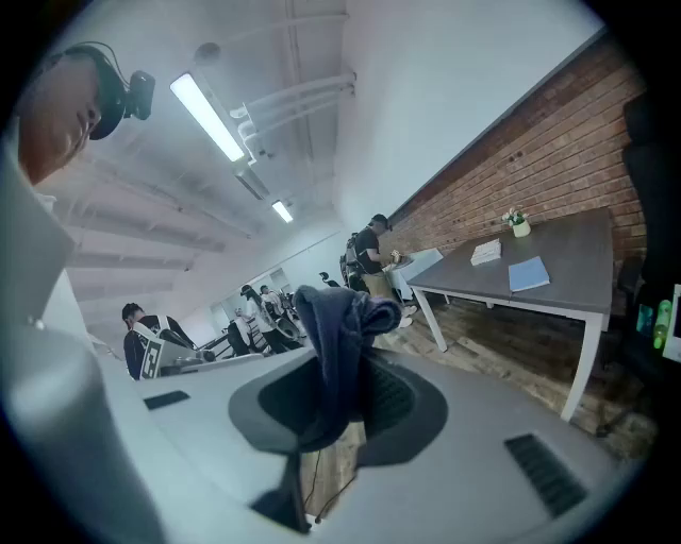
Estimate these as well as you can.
Input: Point (321, 164) is how far from the camera (m)?
Output: about 2.89 metres
Input: How far back from the lens is point (265, 243) (m)?
Output: about 4.61 metres
Input: Ranking point (235, 286) and point (469, 233) by distance from the camera, which comes out farther?
Output: point (235, 286)
Input: Find the depth of point (454, 336). Report lengths in m.
Output: about 1.28 metres
Input: Please compute the straight-line distance between point (254, 245) and point (464, 349). Report lengths in m.
Output: about 5.27 metres
Input: Tell me which of point (254, 245) and point (464, 349) is more distant from the lens.
Output: point (254, 245)
Input: How far is point (265, 243) to point (321, 164) (m)?
Output: about 2.90 metres
